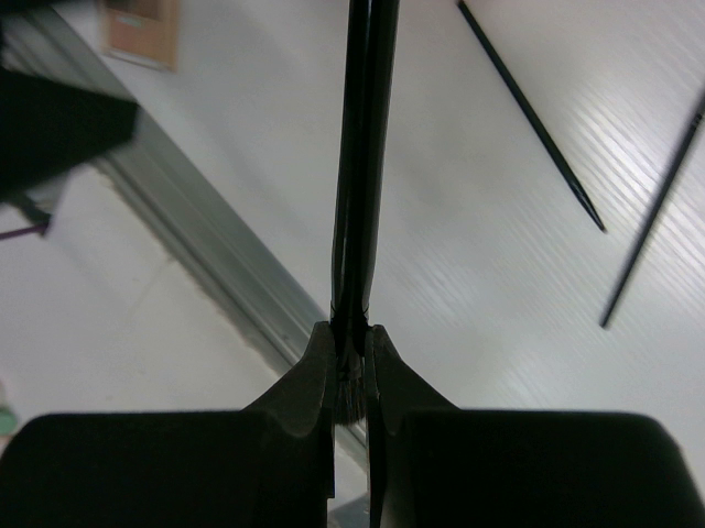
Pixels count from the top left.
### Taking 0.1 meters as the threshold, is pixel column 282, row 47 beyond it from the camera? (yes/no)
Yes

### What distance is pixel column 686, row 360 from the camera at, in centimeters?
26.8 centimeters

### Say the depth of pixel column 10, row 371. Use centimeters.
57.7 centimeters

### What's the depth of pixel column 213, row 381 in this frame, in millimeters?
431 millimeters

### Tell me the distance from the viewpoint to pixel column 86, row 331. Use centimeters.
48.5 centimeters

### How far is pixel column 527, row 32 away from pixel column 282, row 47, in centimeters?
16.1 centimeters

